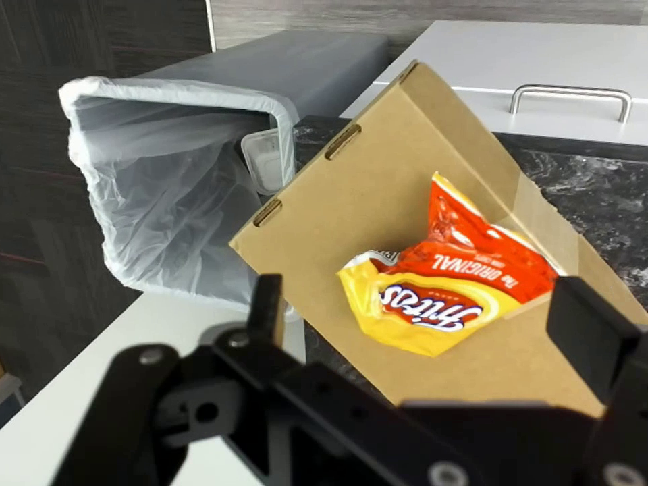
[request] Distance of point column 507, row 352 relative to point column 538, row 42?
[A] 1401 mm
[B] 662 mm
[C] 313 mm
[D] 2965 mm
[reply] [B]
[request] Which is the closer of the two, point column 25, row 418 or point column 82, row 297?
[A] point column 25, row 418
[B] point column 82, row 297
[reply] [A]
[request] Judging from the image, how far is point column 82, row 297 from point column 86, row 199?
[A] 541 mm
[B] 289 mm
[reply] [A]
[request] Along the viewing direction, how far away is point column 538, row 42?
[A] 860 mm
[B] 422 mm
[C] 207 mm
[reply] [A]
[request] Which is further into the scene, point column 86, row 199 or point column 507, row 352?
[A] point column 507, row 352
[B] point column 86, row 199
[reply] [B]
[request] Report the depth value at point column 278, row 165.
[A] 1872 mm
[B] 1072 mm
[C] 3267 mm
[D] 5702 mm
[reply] [B]
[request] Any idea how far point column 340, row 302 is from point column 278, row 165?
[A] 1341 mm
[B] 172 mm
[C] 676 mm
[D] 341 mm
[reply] [C]
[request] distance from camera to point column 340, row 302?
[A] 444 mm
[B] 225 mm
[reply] [A]
